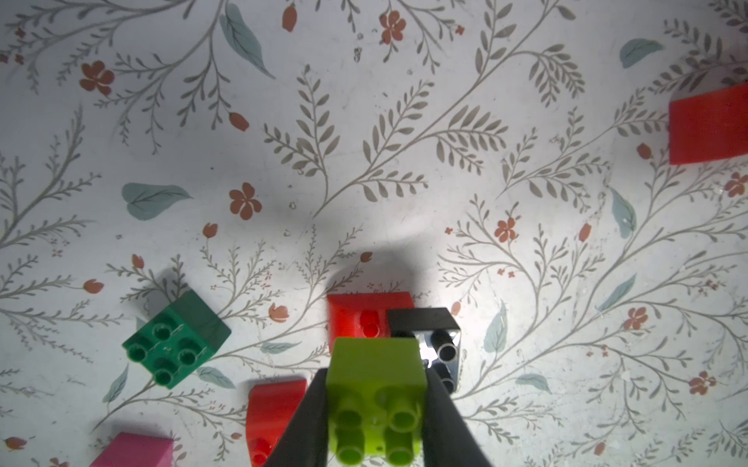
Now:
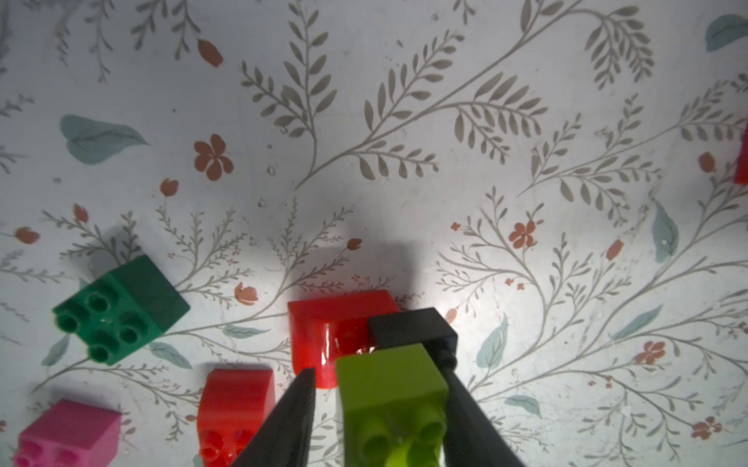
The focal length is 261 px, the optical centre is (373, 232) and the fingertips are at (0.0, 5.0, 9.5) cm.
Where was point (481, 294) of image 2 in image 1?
[479, 285]
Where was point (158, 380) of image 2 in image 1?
[205, 402]
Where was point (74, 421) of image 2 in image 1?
[132, 452]
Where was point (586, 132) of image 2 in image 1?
[542, 141]
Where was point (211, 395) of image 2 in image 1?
[255, 408]
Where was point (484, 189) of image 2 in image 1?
[467, 197]
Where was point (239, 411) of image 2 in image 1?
[282, 419]
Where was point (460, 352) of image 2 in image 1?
[467, 341]
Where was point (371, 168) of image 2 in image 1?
[373, 192]
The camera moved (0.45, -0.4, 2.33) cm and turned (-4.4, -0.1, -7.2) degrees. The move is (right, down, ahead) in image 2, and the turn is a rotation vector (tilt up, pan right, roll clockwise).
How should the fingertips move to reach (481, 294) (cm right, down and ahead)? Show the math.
In image 1: (479, 285)
Lens distortion: small
Corrected for the turn = (479, 285) rotated by (4.4, 0.1, 7.2) degrees = (472, 277)
Disparity in y = 277 - 294 = -17 px
Pixels from centre = 277 - 232 = 45 px
Depth = (focal length · move down - pixels from centre · move ahead) / disparity = (261 · (-0.4) - 45 · 2.33) / (-17) = (-104.4 - 104.85) / (-17) = -209.25 / (-17) = 12.3 cm
Right of the camera ≈ 5.1 cm
Down from the camera ≈ 2.7 cm
From the fingertips = (right, down, depth) - fingertips = (5.1, 2.7, 12.3) - (0.0, 5.0, 9.5) = (5.1, -2.3, 2.8) cm
Between the fingers? no
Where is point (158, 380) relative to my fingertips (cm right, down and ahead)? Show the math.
In image 1: (205, 402)
Lens distortion: small
Corrected for the turn = (205, 402) rotated by (4.4, 0.1, 7.2) degrees = (195, 354)
Disparity in x = 195 - 158 = 37 px
Pixels from centre = 195 - 373 = -178 px
Depth = (focal length · move right - pixels from centre · move ahead) / disparity = (261 · 0.45 - (-178) · 2.33) / 37 = (117.45 - (-414.74)) / 37 = 532.19 / 37 = 14.4 cm
Right of the camera ≈ -11.9 cm
Down from the camera ≈ 7.6 cm
From the fingertips = (right, down, depth) - fingertips = (-11.9, 7.6, 14.4) - (0.0, 5.0, 9.5) = (-11.9, 2.6, 4.9) cm
Between the fingers? no
